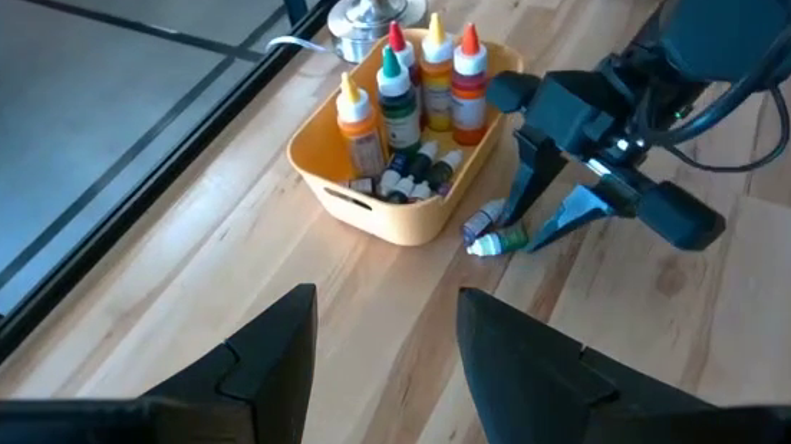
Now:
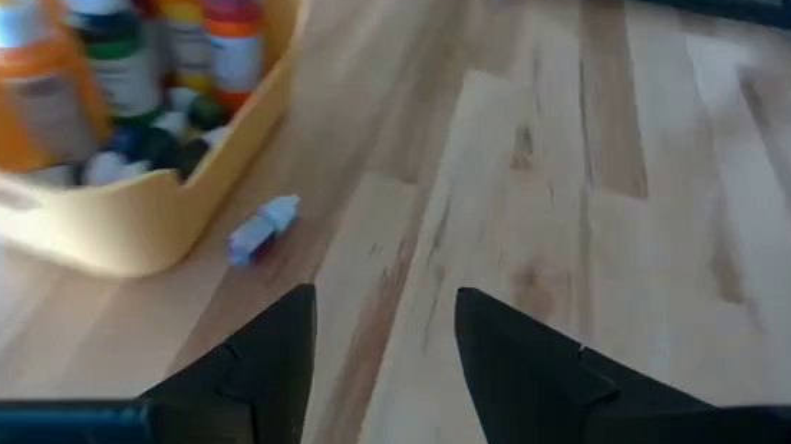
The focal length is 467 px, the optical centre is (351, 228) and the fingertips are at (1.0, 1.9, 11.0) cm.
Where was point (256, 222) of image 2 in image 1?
[479, 215]
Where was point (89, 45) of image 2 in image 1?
[387, 111]
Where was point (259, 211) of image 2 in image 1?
[481, 209]
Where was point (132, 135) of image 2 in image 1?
[404, 159]
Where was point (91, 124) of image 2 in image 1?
[383, 154]
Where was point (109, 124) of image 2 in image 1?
[391, 152]
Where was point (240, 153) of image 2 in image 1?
[471, 173]
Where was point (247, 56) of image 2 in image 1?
[477, 109]
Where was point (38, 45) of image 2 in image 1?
[367, 118]
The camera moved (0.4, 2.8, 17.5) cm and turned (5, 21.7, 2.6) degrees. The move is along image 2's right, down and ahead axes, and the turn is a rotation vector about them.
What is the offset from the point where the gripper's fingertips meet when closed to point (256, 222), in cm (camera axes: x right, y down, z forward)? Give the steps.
Same point in image 1: (479, 215)
Lens distortion: small
Corrected for the turn = (479, 215) rotated by (-5, -21.7, -2.6) degrees = (299, 254)
Parallax in x = 299 - 256 = 43 px
Pixels from centre = 299 - 351 = -52 px
Depth = (focal length × move right - pixels from centre × move ahead) / parallax = (467 × 0.4 - (-52) × 17.5) / 43 = (186.8 - (-910)) / 43 = 1096.8 / 43 = 25.5 cm
Right of the camera = (x - centre x) × depth / focal length = (256 - 351) × 25.5 / 467 = -5.2 cm
Down from the camera = (y - centre y) × depth / focal length = (222 - 228) × 25.5 / 467 = -0.3 cm
From the fingertips = (right, down, depth) - fingertips = (-5.2, -0.3, 25.5) - (1.0, 1.9, 11.0) = (-6.2, -2.2, 14.5) cm
Would closing now pinch that exact spot? no
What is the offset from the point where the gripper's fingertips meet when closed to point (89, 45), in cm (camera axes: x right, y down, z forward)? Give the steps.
Same point in image 1: (387, 111)
Lens distortion: small
Corrected for the turn = (387, 111) rotated by (-5, -21.7, -2.6) degrees = (202, 152)
Parallax in x = 202 - 89 = 113 px
Pixels from centre = 202 - 351 = -149 px
Depth = (focal length × move right - pixels from centre × move ahead) / parallax = (467 × 0.4 - (-149) × 17.5) / 113 = (186.8 - (-2607.5)) / 113 = 2794.3 / 113 = 24.7 cm
Right of the camera ≈ -14.0 cm
Down from the camera ≈ -9.9 cm
From the fingertips = (right, down, depth) - fingertips = (-14.0, -9.9, 24.7) - (1.0, 1.9, 11.0) = (-15.0, -11.8, 13.7) cm
Would closing now pinch that exact spot? no
